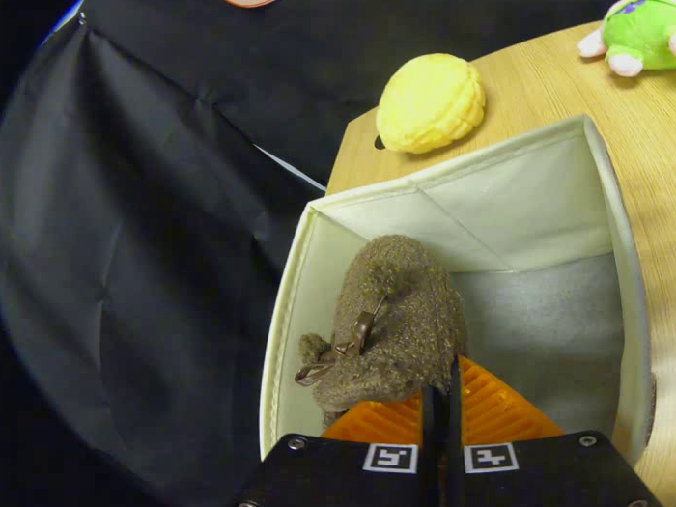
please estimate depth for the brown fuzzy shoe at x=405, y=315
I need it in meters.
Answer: Depth: 0.134 meters.
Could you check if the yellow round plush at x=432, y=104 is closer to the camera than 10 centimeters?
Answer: no
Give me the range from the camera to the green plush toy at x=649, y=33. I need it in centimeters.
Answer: Maybe 11.2 centimeters.
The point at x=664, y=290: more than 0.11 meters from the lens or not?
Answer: yes
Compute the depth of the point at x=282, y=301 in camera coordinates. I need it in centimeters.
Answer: The point at x=282, y=301 sits about 19.2 centimeters away.
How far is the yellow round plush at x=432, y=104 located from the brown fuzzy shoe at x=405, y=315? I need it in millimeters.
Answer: Estimated: 309 millimeters.
